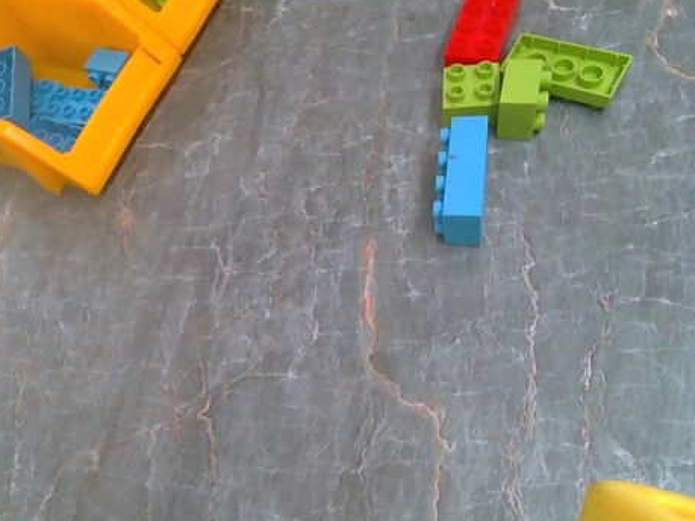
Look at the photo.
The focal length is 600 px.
Q1. A horizontal scan of the image sees the blue lego located at <3, 68> before the red lego located at <482, 31>. At which edge, left or right, does the scan finish? Answer in JSON.
A1. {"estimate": "right"}

Q2. To push the red lego located at <482, 31> away from the blue lego located at <3, 68>, which side of the red lego located at <482, 31> does my hand go on, left or right, from the camera's view? Answer in JSON.
A2. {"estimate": "left"}

